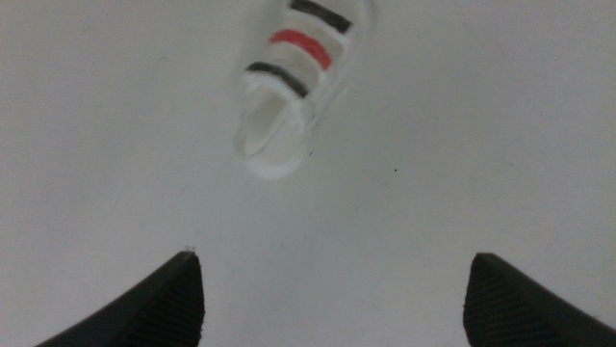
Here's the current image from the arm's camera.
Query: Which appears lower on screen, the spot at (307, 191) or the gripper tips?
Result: The gripper tips are lower in the image.
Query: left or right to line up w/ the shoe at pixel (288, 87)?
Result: My answer: left.
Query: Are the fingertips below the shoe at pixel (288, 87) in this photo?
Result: Yes.
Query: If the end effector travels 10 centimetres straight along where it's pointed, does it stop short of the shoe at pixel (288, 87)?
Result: Yes
